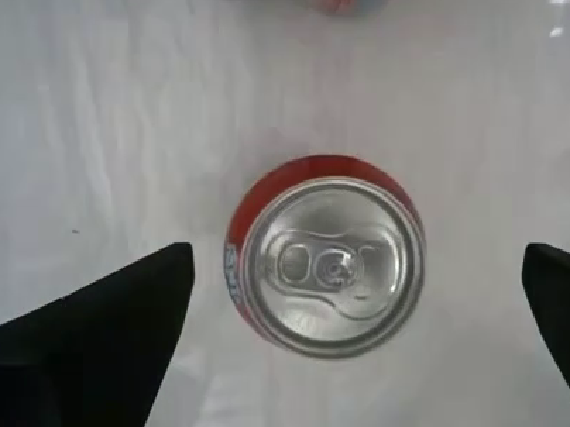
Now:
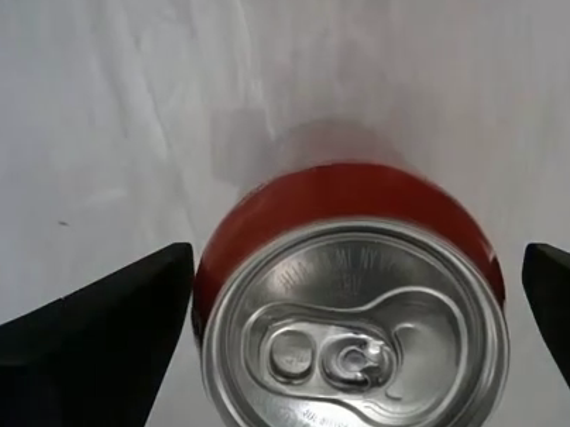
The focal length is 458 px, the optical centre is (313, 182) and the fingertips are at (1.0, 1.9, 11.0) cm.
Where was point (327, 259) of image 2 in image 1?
[319, 204]
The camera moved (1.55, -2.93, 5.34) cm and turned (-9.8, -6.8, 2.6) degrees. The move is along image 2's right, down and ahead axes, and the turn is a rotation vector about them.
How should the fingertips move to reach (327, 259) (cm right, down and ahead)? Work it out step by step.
In image 1: (319, 204)
Lens distortion: small
Corrected for the turn = (319, 204) rotated by (9.8, 6.8, -2.6) degrees = (373, 124)
Parallax in y = 124 - 259 = -135 px
Pixels from centre = 124 - 182 = -58 px
Depth = (focal length * move down - pixels from centre * move ahead) / parallax = (458 * (-2.93) - (-58) * 5.34) / (-135) = (-1341.94 - (-309.72)) / (-135) = -1032.22 / (-135) = 7.6 cm
Right of the camera = (x - centre x) * depth / focal length = (327 - 313) * 7.6 / 458 = 0.2 cm
Down from the camera = (y - centre y) * depth / focal length = (259 - 182) * 7.6 / 458 = 1.3 cm
From the fingertips = (right, down, depth) - fingertips = (0.2, 1.3, 7.6) - (1.0, 1.9, 11.0) = (-0.8, -0.6, -3.4) cm
Would closing now pinch that exact spot? maybe
